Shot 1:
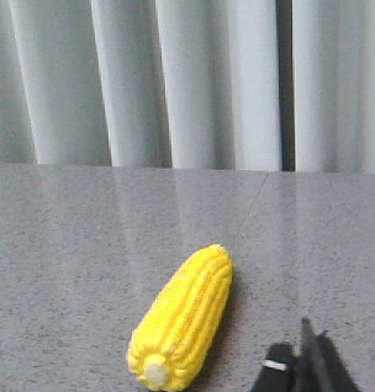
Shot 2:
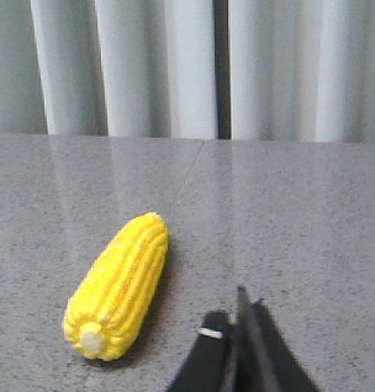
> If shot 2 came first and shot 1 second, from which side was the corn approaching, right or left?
left
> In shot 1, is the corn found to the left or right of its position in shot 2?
right
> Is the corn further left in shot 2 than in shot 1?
yes
